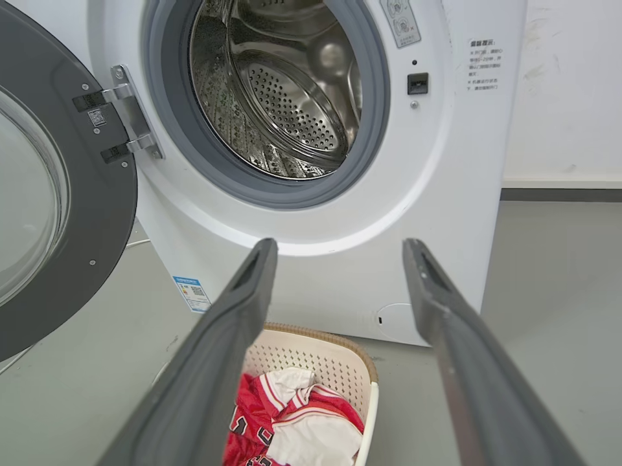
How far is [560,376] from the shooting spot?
1.685 ft

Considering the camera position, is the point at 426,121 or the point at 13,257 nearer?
the point at 426,121

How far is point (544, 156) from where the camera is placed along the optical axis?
2.774ft

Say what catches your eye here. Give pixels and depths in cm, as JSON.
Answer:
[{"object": "washing machine", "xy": [336, 272], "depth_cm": 53.5}, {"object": "metal hinge", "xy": [129, 116], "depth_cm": 49.1}]

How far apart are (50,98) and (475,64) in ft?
1.641

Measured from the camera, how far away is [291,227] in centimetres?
53.0

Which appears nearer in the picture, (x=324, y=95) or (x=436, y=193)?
(x=436, y=193)

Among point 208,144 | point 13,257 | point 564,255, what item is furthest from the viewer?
point 564,255

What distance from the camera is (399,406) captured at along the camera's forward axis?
53.4 centimetres

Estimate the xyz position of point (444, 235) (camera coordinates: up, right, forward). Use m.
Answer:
(-0.004, 0.181, 0.426)

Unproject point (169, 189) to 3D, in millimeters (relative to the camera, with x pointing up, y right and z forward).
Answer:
(75, -242, 565)

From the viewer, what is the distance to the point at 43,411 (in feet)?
2.202

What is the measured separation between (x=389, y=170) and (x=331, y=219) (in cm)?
12.3

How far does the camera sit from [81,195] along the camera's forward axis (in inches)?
18.25

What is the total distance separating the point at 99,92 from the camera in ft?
1.474

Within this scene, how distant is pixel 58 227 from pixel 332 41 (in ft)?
2.030

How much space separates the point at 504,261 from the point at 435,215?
473mm

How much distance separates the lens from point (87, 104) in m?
0.443
